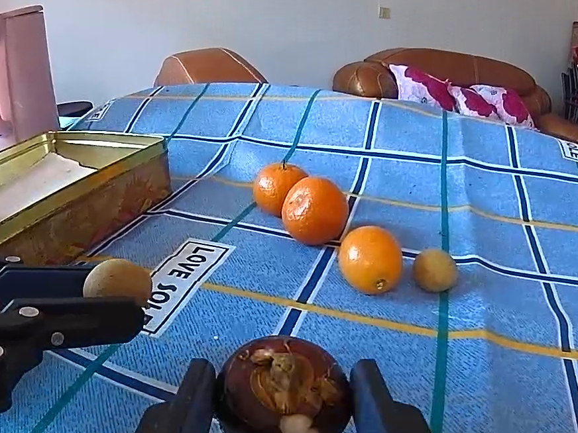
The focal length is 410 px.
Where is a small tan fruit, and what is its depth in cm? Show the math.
Location: (435, 271)
Edge pixels: (435, 248), (435, 292)
Span in pixels = 292 - 248 = 44 px
Actual span: about 2.6 cm
Depth = focal length * actual span / span in pixels = 410 * 2.6 / 44 = 24.2 cm
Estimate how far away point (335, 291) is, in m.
0.231
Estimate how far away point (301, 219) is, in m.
0.265
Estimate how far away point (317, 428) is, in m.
0.103
